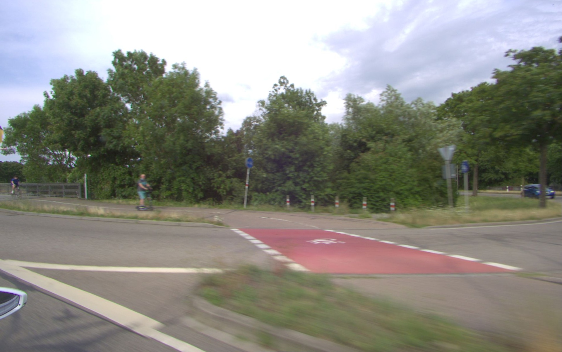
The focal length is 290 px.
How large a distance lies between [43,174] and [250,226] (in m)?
24.4

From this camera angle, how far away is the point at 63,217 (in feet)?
42.0

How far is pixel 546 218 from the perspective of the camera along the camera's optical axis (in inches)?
543

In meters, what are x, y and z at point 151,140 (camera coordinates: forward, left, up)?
(16.96, 7.65, 2.29)

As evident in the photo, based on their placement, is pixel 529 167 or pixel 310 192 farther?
pixel 529 167

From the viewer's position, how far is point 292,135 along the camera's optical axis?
16.8 meters

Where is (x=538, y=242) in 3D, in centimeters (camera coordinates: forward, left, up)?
(767, -685, -155)

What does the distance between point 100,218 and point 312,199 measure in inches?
397

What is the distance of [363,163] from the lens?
18.0 metres

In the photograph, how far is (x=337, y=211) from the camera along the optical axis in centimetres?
1676

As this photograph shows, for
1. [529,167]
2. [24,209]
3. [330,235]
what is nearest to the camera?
[330,235]

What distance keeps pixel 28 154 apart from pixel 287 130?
24.1m

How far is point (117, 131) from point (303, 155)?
11.3 meters

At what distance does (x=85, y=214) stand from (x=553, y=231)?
18.3 meters

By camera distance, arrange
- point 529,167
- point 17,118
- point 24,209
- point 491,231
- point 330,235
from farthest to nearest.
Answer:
point 529,167
point 17,118
point 24,209
point 491,231
point 330,235

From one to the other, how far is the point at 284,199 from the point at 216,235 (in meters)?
8.52

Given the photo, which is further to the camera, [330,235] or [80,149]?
[80,149]

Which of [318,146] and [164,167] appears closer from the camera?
[318,146]

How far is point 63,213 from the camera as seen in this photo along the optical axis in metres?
13.2

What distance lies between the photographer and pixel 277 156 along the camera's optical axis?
55.0 ft

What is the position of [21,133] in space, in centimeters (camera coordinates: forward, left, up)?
(2057, 1857, 329)

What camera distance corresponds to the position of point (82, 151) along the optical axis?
59.5 feet

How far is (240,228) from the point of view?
35.0ft
